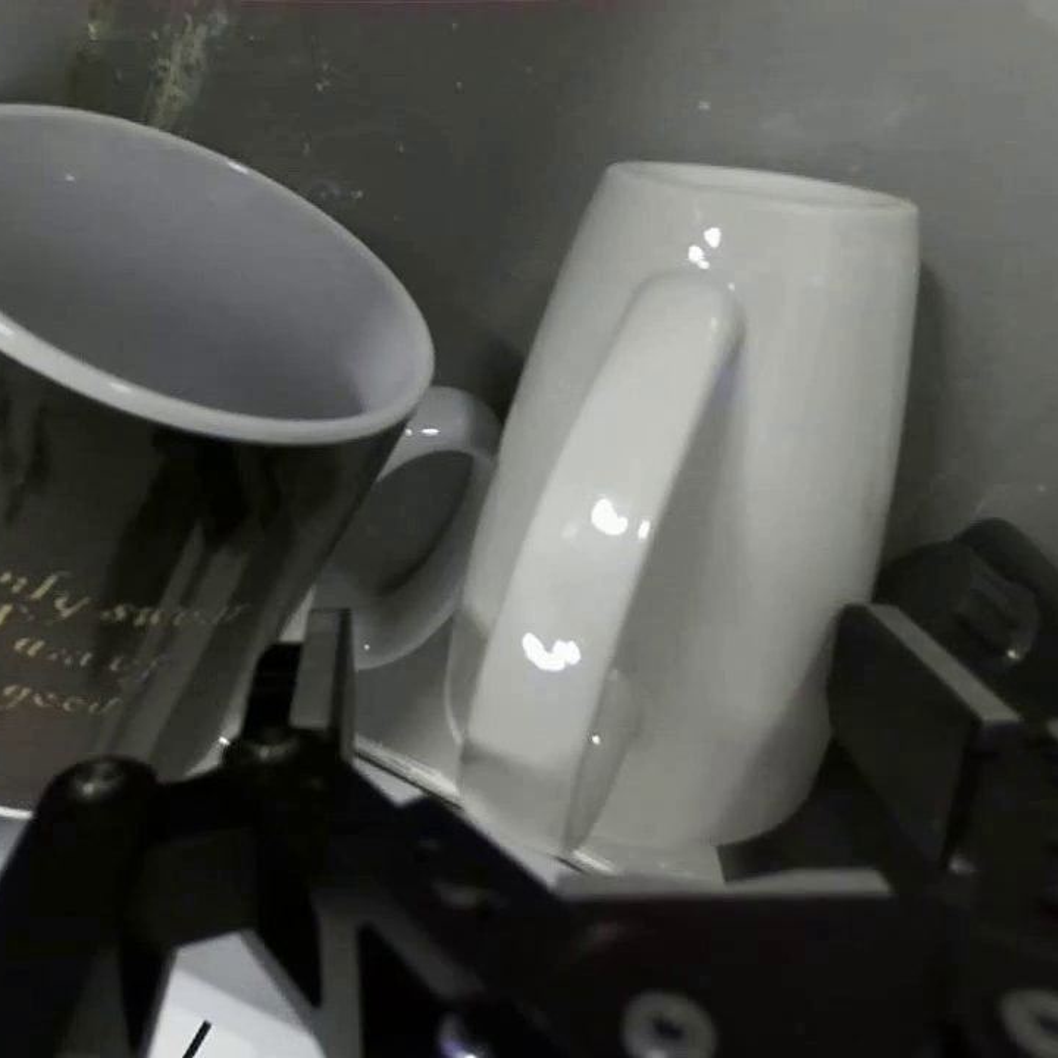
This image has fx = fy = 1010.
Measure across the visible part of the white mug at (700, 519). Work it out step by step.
Physical size: about 6.1 cm
Endpoints: (497, 470), (875, 562)
Size in the image = sqrt((875 - 497)^2 + (562 - 470)^2) = 389 px
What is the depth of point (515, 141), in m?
0.181
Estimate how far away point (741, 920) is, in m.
0.084
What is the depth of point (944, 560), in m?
0.189
